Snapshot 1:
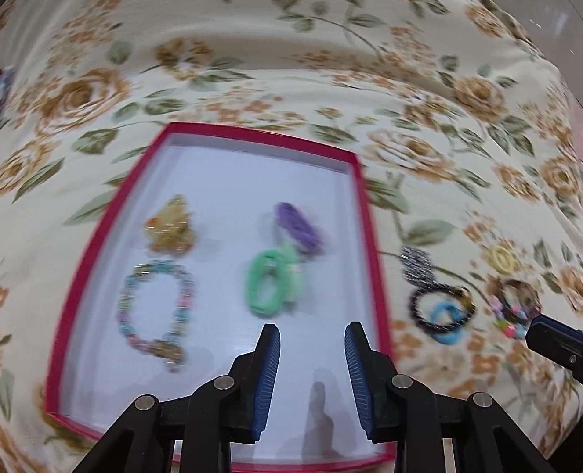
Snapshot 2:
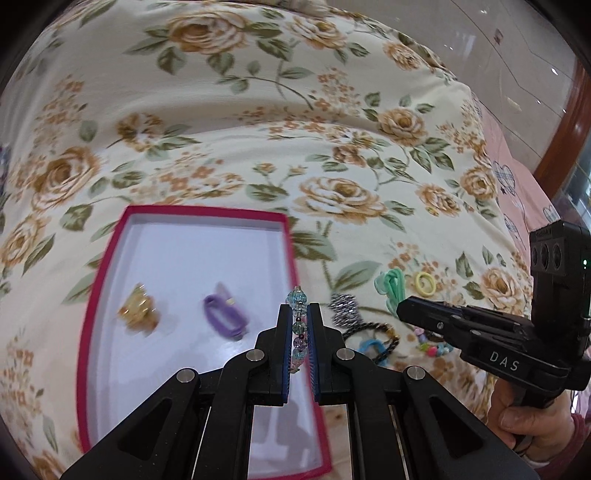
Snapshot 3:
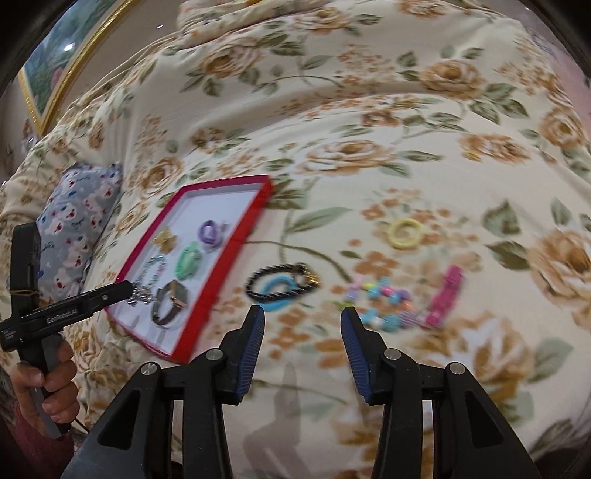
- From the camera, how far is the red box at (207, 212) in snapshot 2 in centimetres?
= 26.1
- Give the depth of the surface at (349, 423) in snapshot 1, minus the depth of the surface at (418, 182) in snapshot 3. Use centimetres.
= -11.2
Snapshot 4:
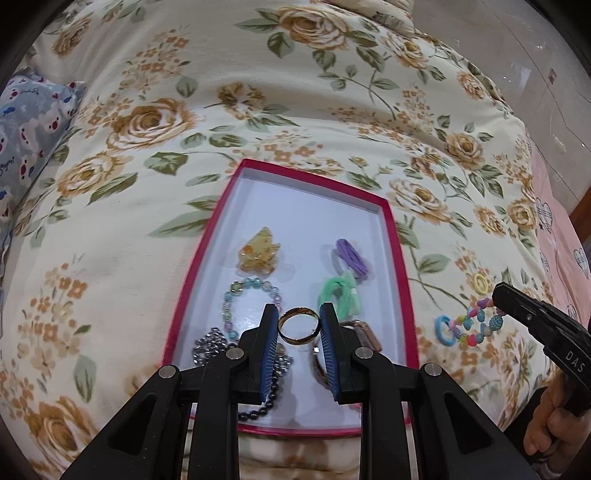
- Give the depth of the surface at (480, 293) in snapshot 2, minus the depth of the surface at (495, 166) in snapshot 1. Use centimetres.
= -11.1
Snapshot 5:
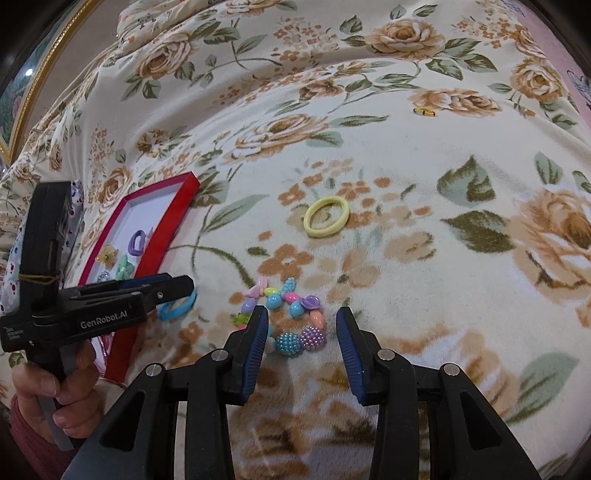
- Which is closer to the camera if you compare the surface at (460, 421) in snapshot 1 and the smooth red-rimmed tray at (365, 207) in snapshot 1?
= surface at (460, 421) in snapshot 1
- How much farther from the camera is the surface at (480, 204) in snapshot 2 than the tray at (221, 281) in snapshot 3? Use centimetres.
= 28.6
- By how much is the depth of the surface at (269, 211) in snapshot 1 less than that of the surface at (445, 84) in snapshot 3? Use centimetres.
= 11.4
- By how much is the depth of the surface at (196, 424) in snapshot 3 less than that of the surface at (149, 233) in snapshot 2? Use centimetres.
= 19.5
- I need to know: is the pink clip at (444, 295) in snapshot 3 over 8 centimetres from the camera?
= yes
